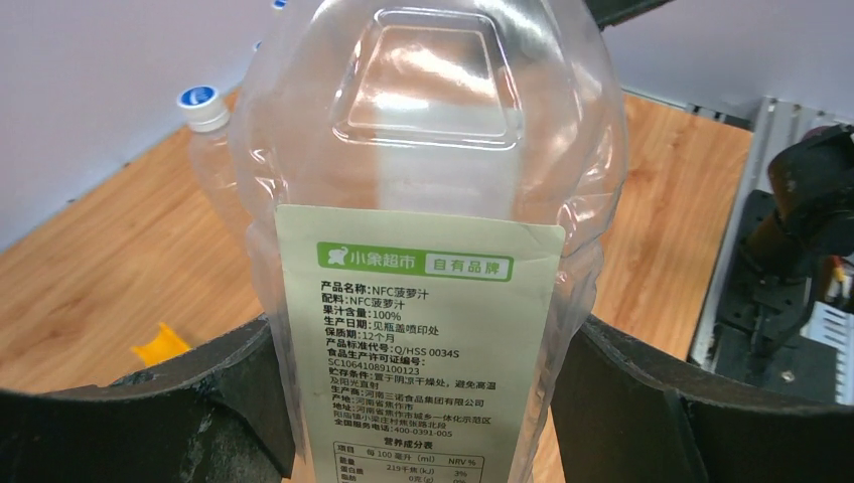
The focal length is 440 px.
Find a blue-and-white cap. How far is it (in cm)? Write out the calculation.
Pixel: (202, 106)
Endpoints: (193, 88), (214, 129)
Apparent span = √((214 − 193)² + (129 − 88)²) = 46 px
True span ≈ 3.4 cm
Depth = focal length × true span / apparent span = 440 × 3.4 / 46 = 32.5 cm
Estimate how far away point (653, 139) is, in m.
0.587
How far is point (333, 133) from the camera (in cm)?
7.2
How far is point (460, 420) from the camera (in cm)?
9.5
